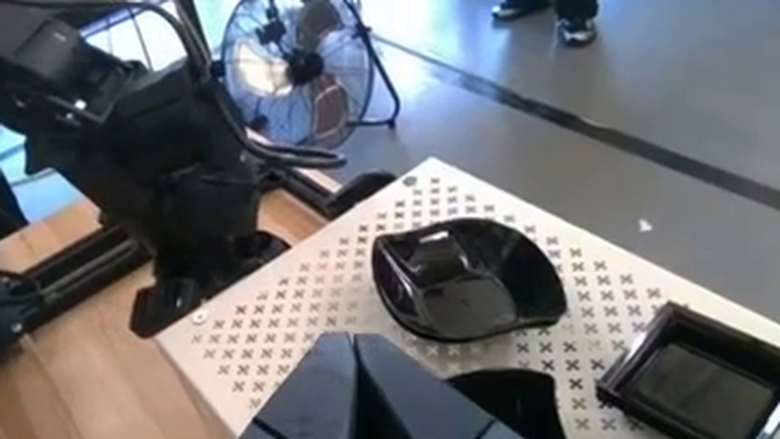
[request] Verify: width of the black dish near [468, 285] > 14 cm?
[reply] nope
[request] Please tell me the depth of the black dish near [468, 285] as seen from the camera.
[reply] roughly 0.372 m
